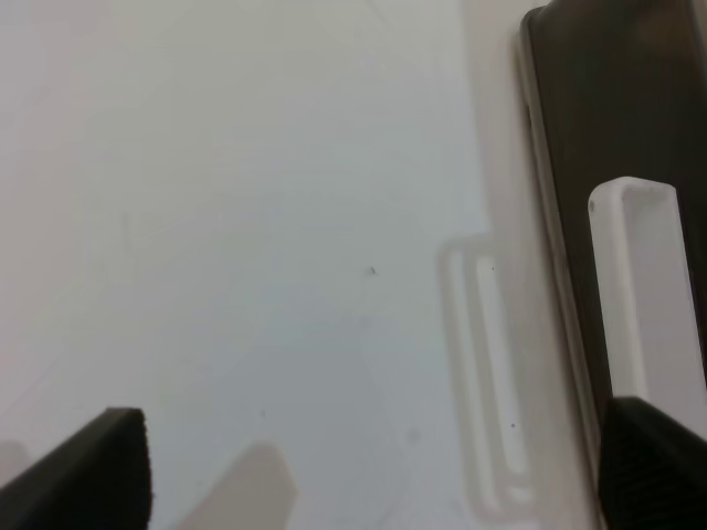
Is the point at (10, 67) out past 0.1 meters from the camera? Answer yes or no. Yes.
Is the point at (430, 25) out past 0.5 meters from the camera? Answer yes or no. No.
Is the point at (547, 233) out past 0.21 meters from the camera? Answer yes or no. Yes.
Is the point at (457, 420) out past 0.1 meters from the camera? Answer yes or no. Yes.
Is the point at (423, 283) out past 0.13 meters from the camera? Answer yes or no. Yes.
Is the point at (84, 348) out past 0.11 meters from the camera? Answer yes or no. Yes.
